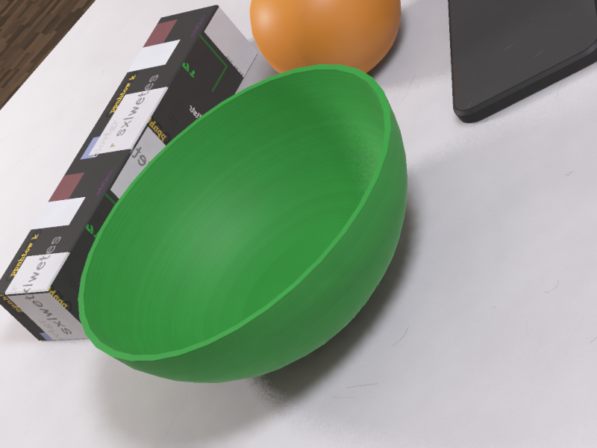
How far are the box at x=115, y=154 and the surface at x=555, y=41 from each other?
~9.5 inches
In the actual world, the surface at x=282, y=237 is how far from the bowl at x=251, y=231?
~0.6 inches
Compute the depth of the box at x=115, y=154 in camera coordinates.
~36.5 inches
